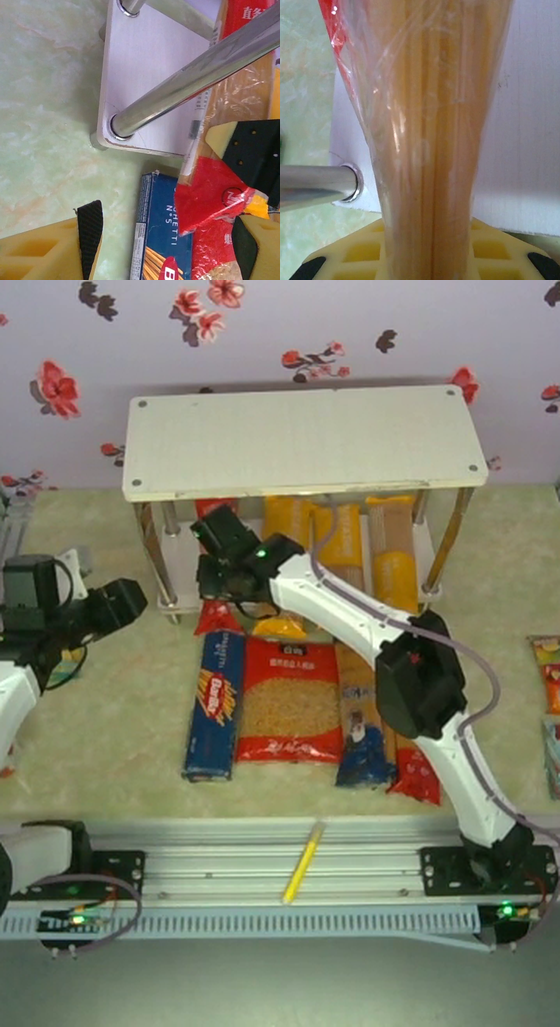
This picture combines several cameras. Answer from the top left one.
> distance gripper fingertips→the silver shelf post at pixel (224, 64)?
8.1 cm
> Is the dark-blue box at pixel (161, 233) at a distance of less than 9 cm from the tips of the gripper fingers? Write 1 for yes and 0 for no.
0
